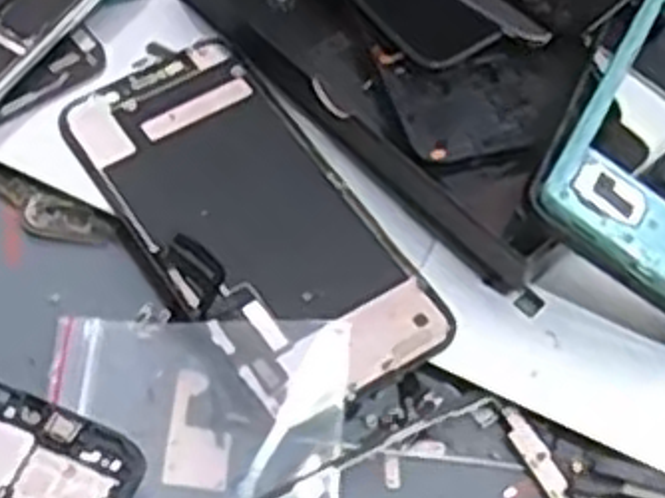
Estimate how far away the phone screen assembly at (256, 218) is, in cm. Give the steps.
Endpoints: (120, 77), (372, 387)
Actual size ≈ 13.3 cm
Apparent size = √((372 - 120)² + (387 - 77)²) = 400 px
Focal length ≈ 1130 px
Distance = focal length · actual size / apparent size = 1130 · 13.3 / 400 = 37.6 cm
